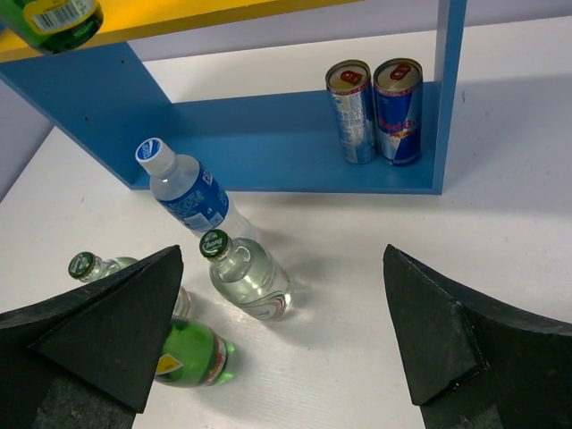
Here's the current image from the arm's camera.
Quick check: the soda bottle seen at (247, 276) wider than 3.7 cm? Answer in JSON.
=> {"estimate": true}
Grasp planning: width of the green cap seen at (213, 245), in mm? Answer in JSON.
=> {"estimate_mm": 27}
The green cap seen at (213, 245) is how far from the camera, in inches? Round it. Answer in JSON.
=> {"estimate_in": 12}
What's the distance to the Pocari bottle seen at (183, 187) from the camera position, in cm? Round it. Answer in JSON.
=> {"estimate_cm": 35}
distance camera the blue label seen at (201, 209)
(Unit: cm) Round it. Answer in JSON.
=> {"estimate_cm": 37}
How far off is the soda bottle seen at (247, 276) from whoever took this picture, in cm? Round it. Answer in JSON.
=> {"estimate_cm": 33}
